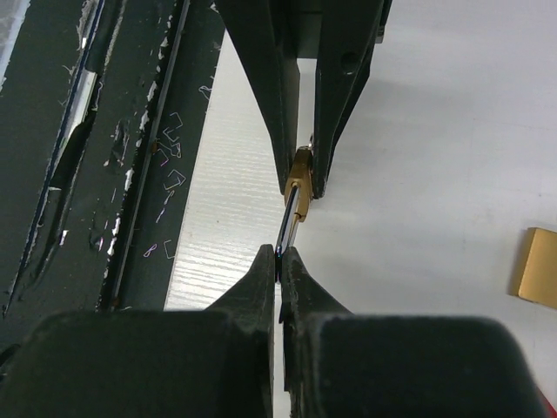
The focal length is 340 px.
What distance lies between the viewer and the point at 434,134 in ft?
0.79

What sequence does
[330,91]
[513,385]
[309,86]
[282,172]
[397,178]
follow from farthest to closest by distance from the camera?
[309,86], [397,178], [282,172], [330,91], [513,385]

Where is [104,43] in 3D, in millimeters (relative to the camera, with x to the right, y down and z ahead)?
(-141, -135, 268)

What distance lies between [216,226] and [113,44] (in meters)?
0.17

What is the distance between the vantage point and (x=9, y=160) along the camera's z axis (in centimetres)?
24.9

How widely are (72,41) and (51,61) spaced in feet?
0.07

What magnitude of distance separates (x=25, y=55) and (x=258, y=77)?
237mm

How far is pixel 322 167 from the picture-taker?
0.17 meters

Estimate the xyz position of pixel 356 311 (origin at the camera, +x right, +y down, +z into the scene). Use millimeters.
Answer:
(49, 64, 221)

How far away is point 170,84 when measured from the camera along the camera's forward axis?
27.7 cm

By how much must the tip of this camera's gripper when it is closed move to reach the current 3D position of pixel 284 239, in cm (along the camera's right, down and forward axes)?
(0.2, -0.7, -0.6)

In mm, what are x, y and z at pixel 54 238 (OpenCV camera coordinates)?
(-162, 18, 240)

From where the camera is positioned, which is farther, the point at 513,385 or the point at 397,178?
the point at 397,178

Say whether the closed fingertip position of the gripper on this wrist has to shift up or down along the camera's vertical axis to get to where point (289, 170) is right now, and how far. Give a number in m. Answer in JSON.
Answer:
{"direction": "up", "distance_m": 0.041}

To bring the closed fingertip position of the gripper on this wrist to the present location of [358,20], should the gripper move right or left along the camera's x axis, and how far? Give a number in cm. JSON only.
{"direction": "right", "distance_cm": 2.7}

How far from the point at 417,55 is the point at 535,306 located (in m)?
0.19

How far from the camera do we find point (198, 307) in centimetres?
22.7

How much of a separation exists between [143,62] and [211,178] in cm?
11.1

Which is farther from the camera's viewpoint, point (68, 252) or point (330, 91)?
point (68, 252)

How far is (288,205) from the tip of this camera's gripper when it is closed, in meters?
0.03

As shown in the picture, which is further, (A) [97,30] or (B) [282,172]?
(A) [97,30]

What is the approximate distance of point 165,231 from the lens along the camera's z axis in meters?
0.26

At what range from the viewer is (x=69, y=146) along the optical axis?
0.815 ft

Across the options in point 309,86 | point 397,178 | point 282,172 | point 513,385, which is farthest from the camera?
point 309,86

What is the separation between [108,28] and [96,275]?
0.641ft

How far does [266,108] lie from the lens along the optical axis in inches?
6.02

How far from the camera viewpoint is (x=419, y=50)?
0.25 metres
